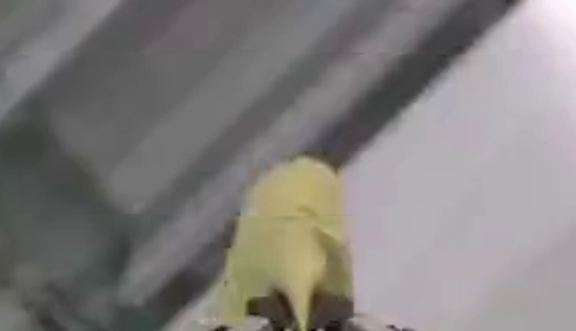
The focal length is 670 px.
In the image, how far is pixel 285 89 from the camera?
1.320m

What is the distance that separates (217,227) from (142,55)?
459 millimetres

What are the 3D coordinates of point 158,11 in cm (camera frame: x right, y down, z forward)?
(-26.2, -31.2, 132.4)

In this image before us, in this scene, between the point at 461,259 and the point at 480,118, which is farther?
the point at 480,118

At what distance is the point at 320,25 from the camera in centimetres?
137.7

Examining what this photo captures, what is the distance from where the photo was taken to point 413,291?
37.5 centimetres

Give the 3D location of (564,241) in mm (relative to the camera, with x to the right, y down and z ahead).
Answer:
(128, 35, 317)

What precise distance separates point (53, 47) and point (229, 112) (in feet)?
1.569

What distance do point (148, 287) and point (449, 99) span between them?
2.247 ft

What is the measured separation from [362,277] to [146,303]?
0.758 metres

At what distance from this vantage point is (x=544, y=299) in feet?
0.979

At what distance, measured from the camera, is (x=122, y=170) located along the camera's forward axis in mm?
1381

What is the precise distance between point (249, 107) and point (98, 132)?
1.039 feet

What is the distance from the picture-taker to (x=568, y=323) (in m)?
0.279

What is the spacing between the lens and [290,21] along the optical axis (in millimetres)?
1368

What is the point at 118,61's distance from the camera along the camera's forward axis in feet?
4.375

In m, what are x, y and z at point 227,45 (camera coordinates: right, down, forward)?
(-0.126, -0.247, 1.359)

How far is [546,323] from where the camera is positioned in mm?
287

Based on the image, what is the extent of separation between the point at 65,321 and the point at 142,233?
1.135ft

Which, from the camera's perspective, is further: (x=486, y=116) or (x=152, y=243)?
(x=152, y=243)

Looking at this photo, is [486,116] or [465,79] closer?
[486,116]

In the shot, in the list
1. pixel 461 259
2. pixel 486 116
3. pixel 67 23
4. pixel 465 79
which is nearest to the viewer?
pixel 461 259

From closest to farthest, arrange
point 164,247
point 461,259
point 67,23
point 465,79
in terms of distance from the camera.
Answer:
point 461,259, point 465,79, point 67,23, point 164,247
